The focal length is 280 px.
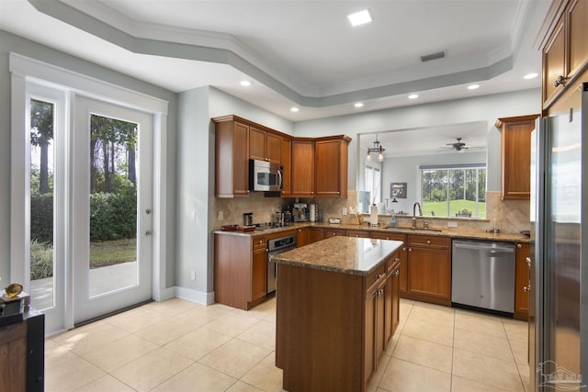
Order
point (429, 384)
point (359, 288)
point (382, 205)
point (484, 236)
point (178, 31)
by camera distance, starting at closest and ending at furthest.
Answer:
point (359, 288), point (429, 384), point (178, 31), point (484, 236), point (382, 205)

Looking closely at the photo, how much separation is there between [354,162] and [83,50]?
4.00 metres

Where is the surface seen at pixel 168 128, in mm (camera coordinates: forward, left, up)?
(3934, 1752, 950)

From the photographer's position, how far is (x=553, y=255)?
159 cm

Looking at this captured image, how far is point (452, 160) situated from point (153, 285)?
25.7 ft

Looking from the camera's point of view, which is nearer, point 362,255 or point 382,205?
point 362,255

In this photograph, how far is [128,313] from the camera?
3395 mm

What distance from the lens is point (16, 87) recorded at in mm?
2512

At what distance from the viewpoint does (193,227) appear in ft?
12.6

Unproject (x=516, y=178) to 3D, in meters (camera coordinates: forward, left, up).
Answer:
(3.60, -2.85, 0.22)

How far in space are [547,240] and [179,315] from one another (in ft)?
11.6

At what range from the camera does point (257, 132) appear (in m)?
4.15

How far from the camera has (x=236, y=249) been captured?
363cm

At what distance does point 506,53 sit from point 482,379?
3415mm

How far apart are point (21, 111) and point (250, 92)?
2.45 metres

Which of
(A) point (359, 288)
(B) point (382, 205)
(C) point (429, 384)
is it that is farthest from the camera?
(B) point (382, 205)

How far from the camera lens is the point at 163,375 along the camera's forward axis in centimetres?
224

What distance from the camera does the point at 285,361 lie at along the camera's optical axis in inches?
81.5

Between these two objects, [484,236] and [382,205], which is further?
[382,205]

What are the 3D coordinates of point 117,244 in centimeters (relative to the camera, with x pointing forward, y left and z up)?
(346, 218, -60)

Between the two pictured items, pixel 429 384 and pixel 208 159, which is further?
pixel 208 159

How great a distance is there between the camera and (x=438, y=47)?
337 cm

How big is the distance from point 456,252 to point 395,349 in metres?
1.65
